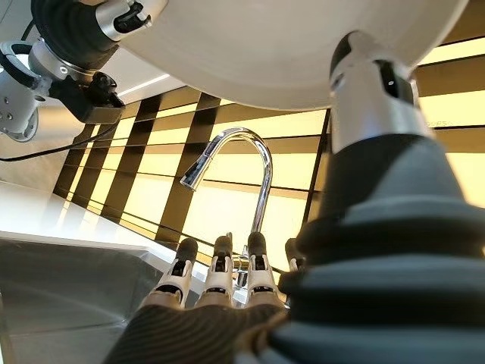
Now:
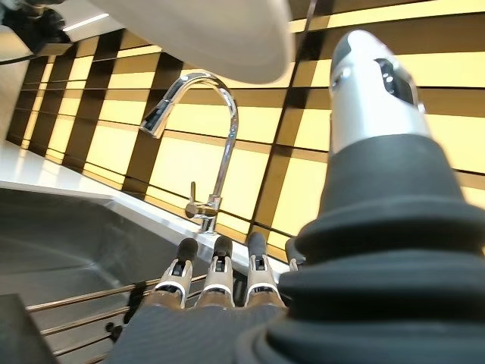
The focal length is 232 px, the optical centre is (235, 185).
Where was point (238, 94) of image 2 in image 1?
[273, 143]
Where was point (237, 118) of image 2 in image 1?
[271, 166]
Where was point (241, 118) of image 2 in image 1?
[276, 166]
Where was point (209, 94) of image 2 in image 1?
[241, 144]
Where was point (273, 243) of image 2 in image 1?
hidden
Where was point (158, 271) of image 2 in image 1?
hidden
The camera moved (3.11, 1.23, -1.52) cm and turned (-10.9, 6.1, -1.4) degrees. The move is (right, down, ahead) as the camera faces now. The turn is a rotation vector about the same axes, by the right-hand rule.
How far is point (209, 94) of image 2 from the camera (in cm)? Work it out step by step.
Match in image 1: (241, 144)
Lens distortion: small
Without the rotation = (241, 144) rotated by (10.9, -6.1, 1.4) degrees = (217, 96)
Disparity in x = 217 − 209 = 8 px, too small to triangulate
Estimated depth ≈ 81.4 cm
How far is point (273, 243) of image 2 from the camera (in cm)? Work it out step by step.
Match in image 1: hidden, so can't triangulate
Estimated depth ≈ 57.4 cm
